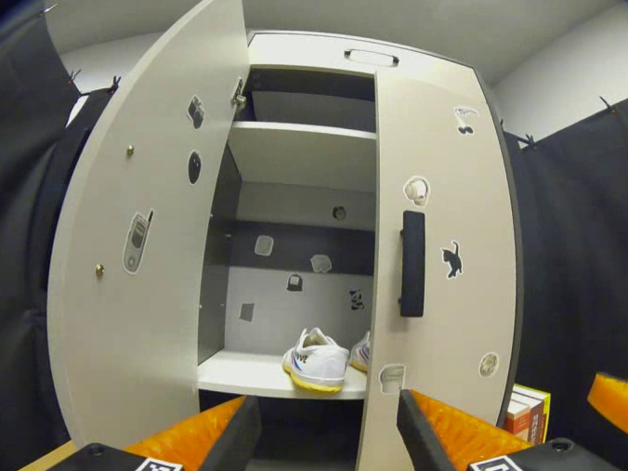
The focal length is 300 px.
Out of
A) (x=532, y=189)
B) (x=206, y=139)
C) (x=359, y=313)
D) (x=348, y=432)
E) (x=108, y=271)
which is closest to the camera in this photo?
(x=108, y=271)

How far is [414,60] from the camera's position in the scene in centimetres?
50.1

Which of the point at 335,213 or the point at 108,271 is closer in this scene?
the point at 108,271

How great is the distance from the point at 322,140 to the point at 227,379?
0.460m

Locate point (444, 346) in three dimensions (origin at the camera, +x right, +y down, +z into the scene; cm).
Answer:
(17.8, 17.0, 35.1)

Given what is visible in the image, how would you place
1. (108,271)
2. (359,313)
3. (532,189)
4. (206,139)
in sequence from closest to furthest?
(108,271) < (206,139) < (359,313) < (532,189)

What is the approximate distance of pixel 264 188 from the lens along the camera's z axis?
698 millimetres

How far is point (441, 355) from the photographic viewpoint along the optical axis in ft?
1.139

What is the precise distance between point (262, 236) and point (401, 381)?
47.0 cm

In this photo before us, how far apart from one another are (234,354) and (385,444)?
1.224 ft

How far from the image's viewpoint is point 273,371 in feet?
1.475

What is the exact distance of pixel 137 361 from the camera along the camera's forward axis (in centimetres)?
18.4

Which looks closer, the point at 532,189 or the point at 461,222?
the point at 461,222

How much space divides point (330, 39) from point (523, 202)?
3.430 ft

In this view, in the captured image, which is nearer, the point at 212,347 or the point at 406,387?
the point at 406,387

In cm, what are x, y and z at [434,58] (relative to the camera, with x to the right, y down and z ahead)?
(25.1, -44.5, 50.1)

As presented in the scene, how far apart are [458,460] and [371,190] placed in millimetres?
685

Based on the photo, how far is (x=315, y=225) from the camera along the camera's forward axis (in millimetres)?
698

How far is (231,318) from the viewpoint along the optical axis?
0.646 meters

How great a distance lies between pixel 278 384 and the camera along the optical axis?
1.232ft

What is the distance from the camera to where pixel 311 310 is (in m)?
0.666

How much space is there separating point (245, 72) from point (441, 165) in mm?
393

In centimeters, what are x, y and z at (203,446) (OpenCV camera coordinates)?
(-4.4, 8.9, 8.0)
